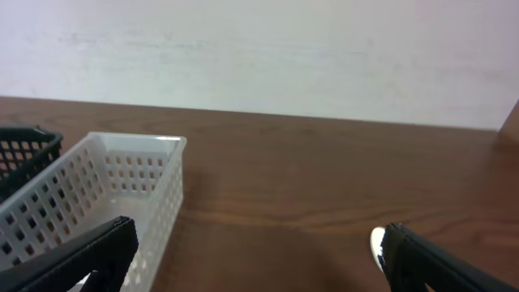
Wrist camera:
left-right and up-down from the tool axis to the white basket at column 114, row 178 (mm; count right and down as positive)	-196, 119
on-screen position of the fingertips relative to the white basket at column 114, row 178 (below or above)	below
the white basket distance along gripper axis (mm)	232
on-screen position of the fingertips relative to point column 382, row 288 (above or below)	above
